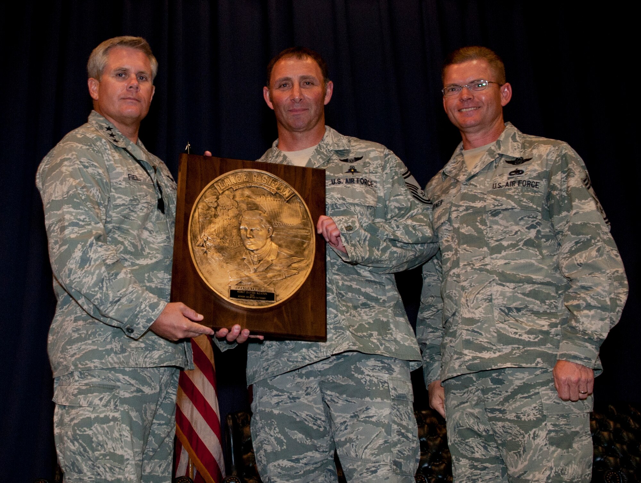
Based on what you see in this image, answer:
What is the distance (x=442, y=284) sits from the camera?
2402mm

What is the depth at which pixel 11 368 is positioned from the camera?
313 cm

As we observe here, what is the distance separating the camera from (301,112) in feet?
7.97

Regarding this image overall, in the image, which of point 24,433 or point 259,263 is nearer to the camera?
point 259,263

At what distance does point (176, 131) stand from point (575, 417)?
8.40 feet

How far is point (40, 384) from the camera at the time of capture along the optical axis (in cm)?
313

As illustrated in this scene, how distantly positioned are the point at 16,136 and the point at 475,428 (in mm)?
2781

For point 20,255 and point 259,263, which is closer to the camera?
point 259,263

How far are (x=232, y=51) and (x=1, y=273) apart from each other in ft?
5.99

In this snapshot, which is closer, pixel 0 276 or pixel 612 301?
pixel 612 301

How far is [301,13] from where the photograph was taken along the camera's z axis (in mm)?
3859

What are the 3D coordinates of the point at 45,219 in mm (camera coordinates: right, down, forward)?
(-843, -67, 1895)

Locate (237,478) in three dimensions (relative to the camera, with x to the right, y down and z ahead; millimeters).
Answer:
(-390, 1105, 2881)

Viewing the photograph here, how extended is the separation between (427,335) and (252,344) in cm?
72

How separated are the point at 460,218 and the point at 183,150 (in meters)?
1.82

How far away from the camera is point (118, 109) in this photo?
2.24 m

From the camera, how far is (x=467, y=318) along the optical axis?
7.29 ft

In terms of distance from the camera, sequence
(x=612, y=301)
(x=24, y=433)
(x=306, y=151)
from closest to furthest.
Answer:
(x=612, y=301) → (x=306, y=151) → (x=24, y=433)

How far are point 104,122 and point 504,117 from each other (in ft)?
8.94

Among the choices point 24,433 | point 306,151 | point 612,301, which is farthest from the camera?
point 24,433

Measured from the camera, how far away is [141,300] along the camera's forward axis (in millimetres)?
1842

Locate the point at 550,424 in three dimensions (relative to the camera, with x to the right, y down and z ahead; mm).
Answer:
(747, 593, 2002)

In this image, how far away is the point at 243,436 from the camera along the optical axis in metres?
3.06
